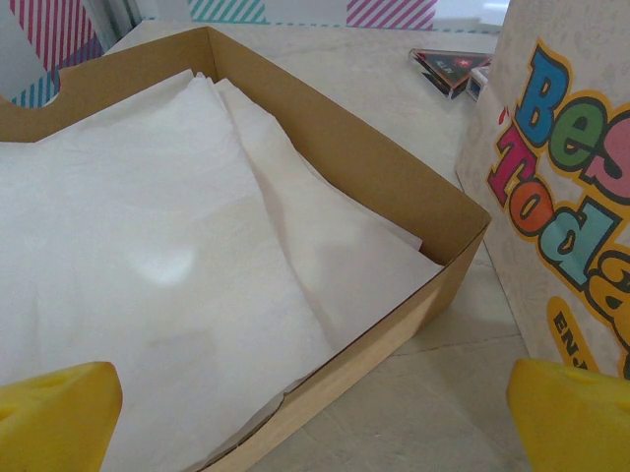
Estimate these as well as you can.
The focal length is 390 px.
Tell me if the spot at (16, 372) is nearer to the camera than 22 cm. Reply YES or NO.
YES

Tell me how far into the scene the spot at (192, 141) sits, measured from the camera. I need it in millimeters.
198 mm

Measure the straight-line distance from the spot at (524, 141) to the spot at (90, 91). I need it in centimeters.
23 cm

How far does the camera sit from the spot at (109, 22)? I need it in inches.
17 in

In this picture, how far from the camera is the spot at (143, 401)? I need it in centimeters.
12 cm

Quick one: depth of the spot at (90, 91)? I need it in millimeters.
221 mm

